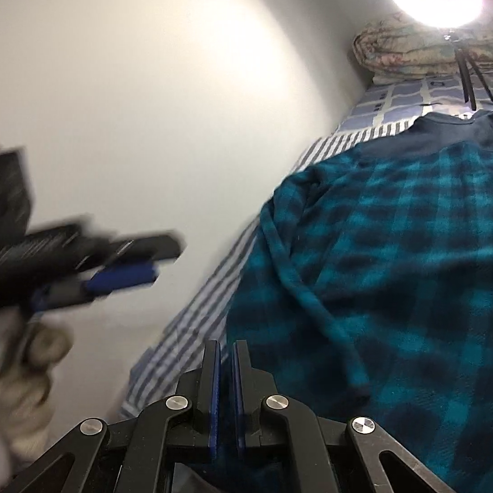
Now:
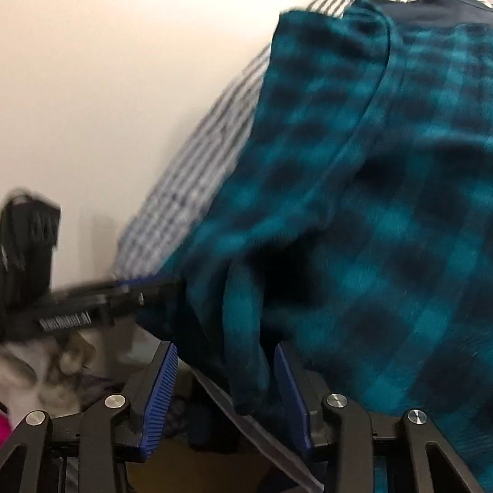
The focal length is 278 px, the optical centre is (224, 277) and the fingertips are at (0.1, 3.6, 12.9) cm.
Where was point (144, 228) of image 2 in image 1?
[163, 361]
